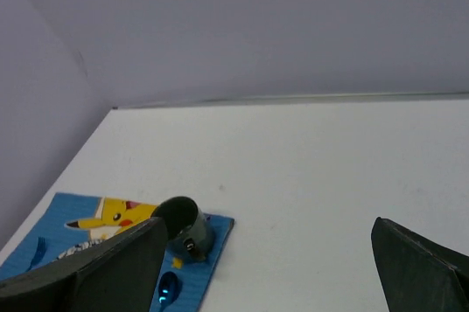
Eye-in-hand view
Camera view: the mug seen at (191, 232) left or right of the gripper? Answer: Left.
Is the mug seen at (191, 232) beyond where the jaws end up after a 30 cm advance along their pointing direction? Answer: No.
